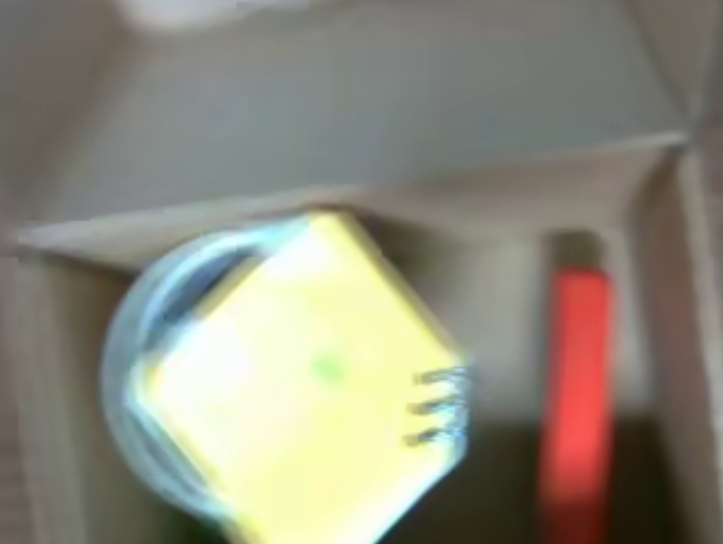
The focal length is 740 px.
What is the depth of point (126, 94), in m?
0.272
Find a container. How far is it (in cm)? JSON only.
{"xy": [705, 399], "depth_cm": 21.4}
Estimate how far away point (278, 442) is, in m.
0.213
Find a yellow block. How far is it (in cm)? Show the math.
Position in the image: (308, 388)
Endpoints: (221, 285), (397, 520)
Size in the image = √((397 - 221)² + (520 - 285)²) = 294 px
Real size ≈ 8.6 cm
Distance from the camera = focal length · real size / size in the image = 740 · 8.6 / 294 = 21.6 cm
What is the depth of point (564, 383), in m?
0.270
